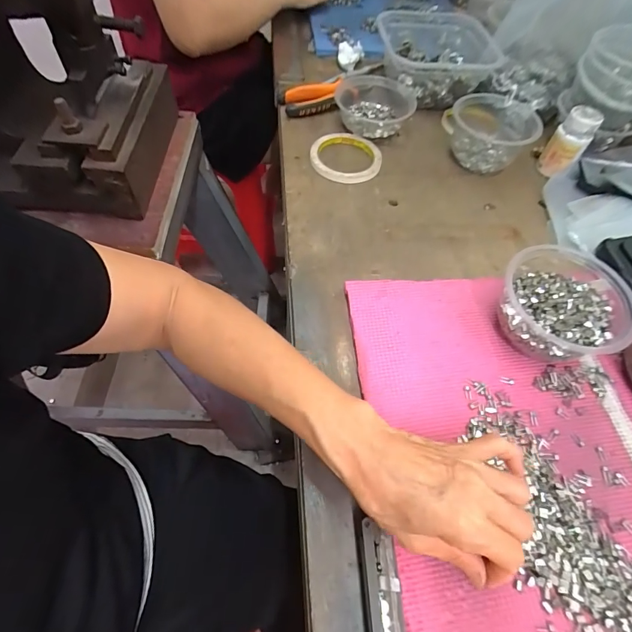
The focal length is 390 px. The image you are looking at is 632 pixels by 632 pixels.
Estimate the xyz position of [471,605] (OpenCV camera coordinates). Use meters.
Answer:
(0.109, 0.203, 0.272)

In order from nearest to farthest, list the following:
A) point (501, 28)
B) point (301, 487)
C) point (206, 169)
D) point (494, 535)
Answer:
1. point (494, 535)
2. point (301, 487)
3. point (501, 28)
4. point (206, 169)

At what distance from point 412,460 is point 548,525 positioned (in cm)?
14.0

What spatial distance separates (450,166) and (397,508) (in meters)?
0.47

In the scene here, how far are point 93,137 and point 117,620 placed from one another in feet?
1.58

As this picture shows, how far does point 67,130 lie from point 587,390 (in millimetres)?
601

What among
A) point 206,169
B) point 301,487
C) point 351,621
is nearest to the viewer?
point 351,621

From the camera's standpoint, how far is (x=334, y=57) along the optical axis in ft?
2.27

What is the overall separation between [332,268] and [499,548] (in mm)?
298

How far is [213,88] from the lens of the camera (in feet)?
2.52

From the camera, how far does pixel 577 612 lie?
0.27m

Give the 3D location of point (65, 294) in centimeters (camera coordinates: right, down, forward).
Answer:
(-15.2, -1.3, 23.7)

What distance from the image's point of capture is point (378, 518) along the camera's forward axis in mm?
250

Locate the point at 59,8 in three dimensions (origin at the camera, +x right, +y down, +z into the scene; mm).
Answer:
(-253, -303, 384)

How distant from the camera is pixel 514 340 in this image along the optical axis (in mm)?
368

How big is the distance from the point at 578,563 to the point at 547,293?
0.22 meters

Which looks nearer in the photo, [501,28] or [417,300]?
[417,300]

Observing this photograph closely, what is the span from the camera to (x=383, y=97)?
587 mm

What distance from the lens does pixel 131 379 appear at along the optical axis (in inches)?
40.82

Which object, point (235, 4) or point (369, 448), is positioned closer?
point (369, 448)

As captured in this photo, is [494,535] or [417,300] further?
[417,300]

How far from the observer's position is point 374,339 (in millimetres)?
380

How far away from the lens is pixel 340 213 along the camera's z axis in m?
0.48
